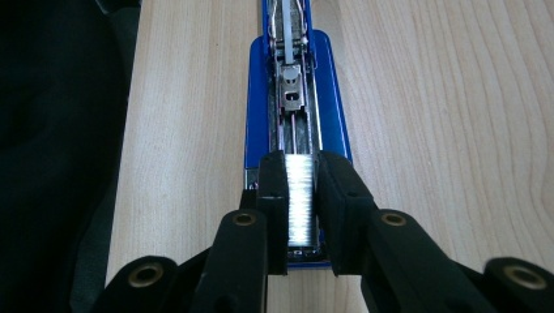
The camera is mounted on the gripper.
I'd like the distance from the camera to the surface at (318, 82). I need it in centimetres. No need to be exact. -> 16 centimetres
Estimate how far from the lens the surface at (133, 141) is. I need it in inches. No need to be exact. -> 7 inches
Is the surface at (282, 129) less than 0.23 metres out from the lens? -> Yes
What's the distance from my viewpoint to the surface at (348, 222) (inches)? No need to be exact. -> 3 inches
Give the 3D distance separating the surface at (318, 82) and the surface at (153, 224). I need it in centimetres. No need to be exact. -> 12 centimetres
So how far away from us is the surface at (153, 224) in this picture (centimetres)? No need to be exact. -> 16 centimetres
